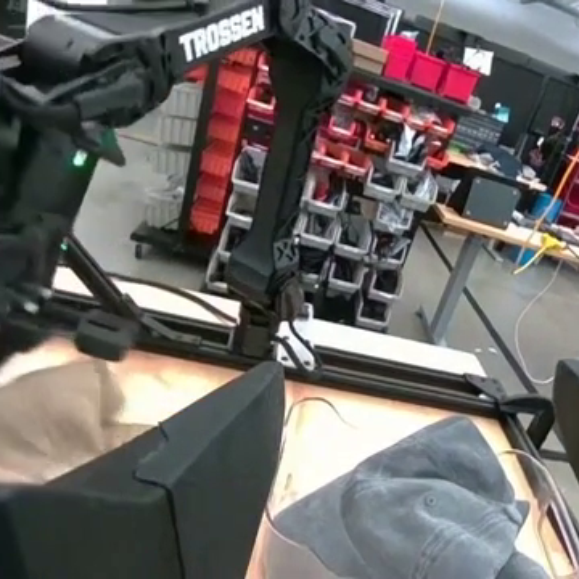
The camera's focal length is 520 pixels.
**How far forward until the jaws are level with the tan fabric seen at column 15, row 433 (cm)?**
25.5 cm

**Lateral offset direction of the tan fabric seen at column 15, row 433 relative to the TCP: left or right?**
Left

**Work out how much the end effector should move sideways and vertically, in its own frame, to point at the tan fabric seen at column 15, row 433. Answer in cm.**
Left by 29.8 cm, then down by 20.0 cm

